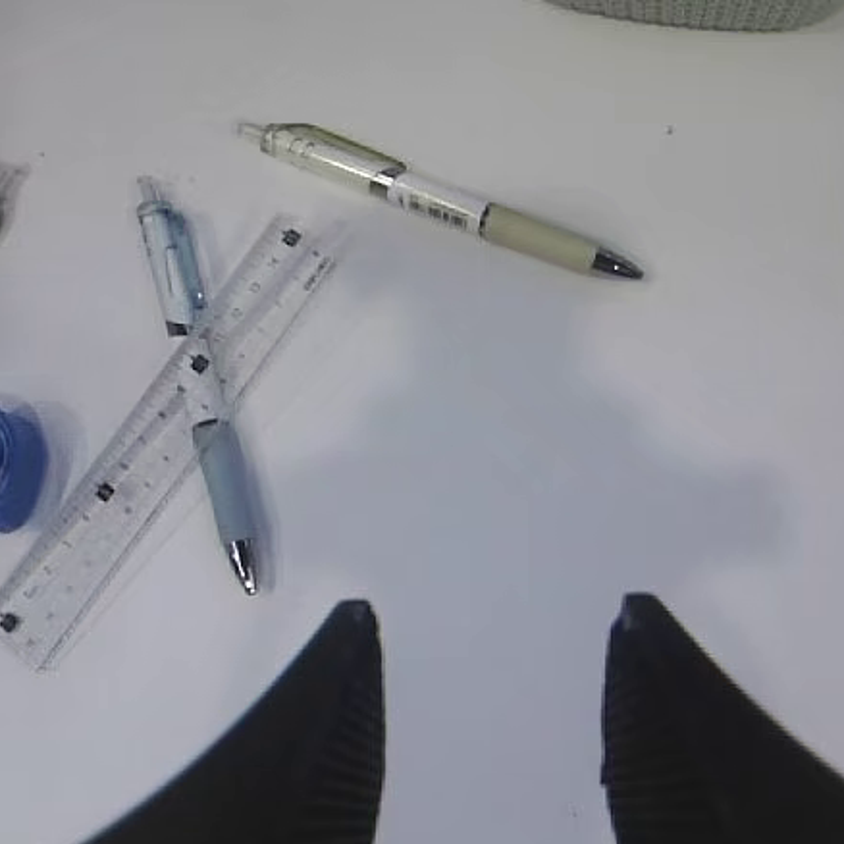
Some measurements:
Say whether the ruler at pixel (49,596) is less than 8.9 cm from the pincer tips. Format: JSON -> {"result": false}
